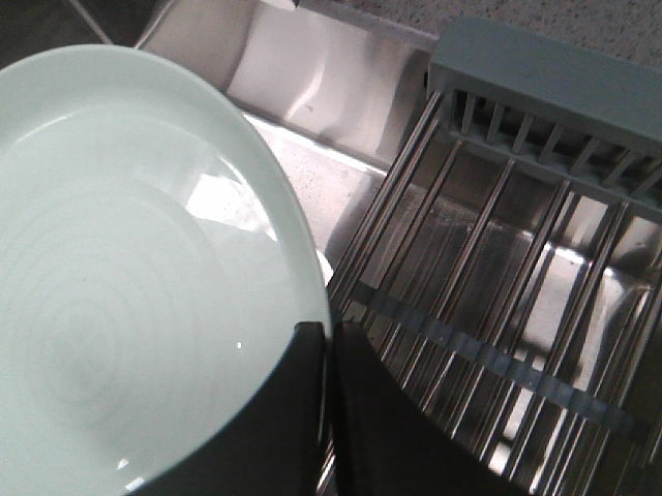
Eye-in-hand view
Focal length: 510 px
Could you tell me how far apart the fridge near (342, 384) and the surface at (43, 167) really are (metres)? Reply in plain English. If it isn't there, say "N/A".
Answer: N/A
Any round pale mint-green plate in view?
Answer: yes
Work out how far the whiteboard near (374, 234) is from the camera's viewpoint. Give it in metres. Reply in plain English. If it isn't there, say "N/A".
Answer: N/A
